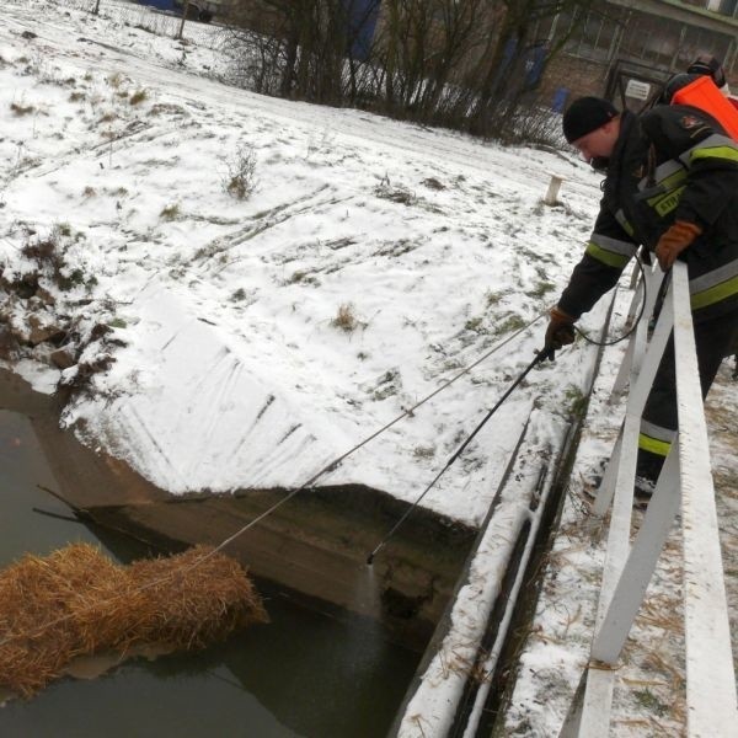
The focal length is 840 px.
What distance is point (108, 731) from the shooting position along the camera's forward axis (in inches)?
159

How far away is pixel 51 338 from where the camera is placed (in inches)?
286

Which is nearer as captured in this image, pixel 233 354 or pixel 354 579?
pixel 354 579

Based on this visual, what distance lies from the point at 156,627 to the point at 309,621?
98cm

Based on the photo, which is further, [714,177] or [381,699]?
[381,699]

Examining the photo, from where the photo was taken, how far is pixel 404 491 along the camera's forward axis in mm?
5359

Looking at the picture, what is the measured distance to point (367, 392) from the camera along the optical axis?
6.34 meters

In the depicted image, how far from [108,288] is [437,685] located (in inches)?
213

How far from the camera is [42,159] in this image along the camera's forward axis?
953 centimetres

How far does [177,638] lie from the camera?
15.2 feet

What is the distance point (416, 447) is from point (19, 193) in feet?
18.2

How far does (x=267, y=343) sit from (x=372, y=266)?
130 centimetres

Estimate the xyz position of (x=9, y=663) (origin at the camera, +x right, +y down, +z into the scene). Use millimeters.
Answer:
(-1793, 1468, 4168)

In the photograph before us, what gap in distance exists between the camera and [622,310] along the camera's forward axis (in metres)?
6.44

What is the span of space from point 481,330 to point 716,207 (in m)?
3.40

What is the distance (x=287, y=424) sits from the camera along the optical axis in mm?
5887

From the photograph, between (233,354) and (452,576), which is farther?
(233,354)

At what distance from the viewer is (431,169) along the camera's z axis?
9.74 metres

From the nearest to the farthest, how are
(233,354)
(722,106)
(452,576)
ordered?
(722,106)
(452,576)
(233,354)

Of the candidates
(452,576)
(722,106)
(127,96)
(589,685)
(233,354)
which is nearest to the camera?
(589,685)

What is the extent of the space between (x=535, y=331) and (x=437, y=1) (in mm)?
11151

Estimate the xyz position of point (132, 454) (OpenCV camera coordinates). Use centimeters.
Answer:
(-172, 62, 607)

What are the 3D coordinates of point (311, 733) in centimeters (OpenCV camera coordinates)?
(-30, 190, 437)
